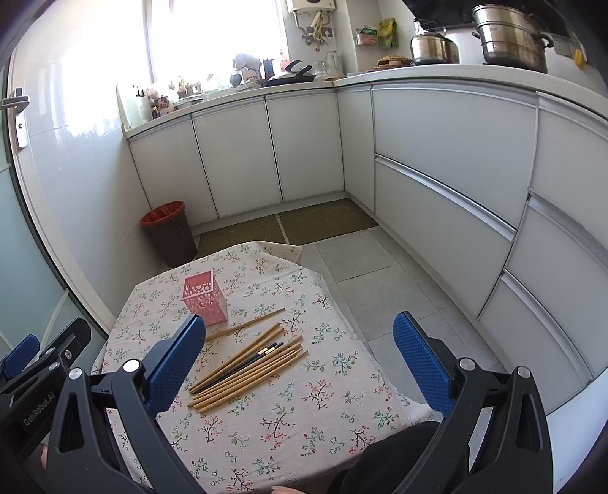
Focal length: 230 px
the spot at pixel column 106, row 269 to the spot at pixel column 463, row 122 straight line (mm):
1271
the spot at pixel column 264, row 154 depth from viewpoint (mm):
1204
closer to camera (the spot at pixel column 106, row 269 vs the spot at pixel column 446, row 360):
spot at pixel column 446, row 360
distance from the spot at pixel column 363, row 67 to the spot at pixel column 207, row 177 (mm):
1262
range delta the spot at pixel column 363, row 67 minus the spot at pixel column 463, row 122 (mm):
754
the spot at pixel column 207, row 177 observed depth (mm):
1190
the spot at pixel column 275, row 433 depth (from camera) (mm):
288
